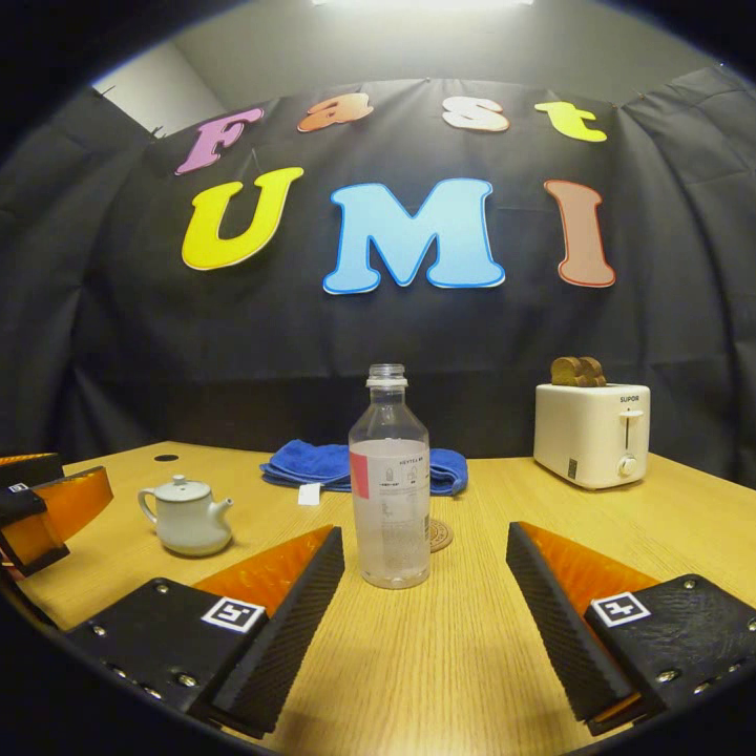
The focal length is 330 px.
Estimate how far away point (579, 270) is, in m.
0.590
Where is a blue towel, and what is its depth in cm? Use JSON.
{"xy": [305, 463], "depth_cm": 49.9}
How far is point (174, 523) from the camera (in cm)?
21.0
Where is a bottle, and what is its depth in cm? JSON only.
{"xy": [389, 437], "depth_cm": 21.1}
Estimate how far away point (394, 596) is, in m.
0.203
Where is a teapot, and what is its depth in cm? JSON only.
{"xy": [192, 528], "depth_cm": 21.7}
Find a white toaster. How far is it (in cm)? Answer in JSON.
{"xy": [593, 418], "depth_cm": 39.2}
